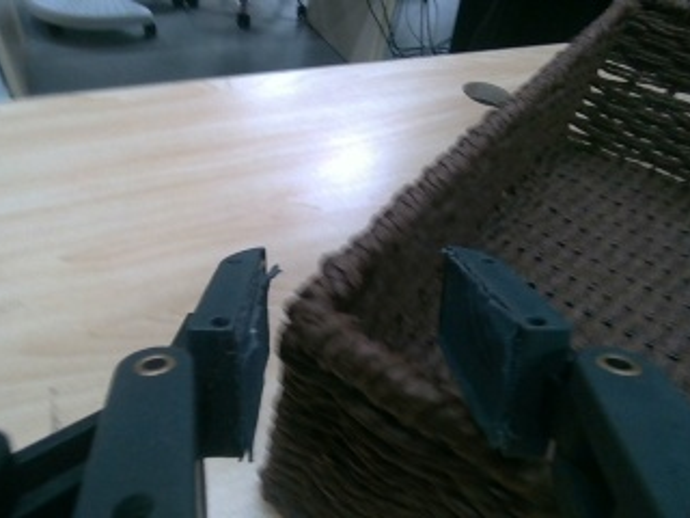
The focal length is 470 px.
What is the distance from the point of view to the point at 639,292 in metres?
0.284

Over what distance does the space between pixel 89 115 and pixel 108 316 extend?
194mm

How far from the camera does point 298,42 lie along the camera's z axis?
185.1cm

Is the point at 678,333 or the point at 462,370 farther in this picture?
the point at 678,333

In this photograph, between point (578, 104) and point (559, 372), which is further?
point (578, 104)

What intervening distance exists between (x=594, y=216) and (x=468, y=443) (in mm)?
286

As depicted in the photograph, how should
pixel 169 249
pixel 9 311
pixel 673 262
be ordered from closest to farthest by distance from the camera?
1. pixel 9 311
2. pixel 169 249
3. pixel 673 262

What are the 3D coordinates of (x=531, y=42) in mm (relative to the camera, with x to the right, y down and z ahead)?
(533, -625, 1390)

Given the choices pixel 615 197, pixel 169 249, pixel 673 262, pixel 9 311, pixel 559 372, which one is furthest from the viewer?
pixel 615 197

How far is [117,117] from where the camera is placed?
34.4 cm

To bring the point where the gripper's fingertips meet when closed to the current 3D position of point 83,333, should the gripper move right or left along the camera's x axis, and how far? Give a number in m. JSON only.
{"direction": "left", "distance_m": 0.124}

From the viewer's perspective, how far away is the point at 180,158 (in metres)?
0.322

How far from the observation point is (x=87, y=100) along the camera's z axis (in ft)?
1.160

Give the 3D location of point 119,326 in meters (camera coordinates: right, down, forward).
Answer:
(-0.112, 0.034, 0.224)

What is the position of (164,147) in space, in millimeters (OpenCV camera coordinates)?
(-130, -80, 327)

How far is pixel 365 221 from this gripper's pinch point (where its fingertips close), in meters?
0.203

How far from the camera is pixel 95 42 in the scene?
1.611 m

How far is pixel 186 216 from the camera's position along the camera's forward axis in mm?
284

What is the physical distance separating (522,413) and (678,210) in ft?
1.115

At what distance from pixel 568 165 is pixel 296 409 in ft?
1.044

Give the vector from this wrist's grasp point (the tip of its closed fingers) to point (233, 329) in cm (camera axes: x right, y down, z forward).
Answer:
(-1.3, 1.6, -3.5)

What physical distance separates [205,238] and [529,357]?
0.231 m

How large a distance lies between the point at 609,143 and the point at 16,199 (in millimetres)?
420

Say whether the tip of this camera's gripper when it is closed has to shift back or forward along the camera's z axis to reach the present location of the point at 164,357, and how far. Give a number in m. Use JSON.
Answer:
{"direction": "back", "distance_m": 0.039}

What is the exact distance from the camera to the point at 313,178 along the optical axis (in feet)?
1.088

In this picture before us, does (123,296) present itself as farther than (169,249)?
No

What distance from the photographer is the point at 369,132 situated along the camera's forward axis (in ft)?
1.263
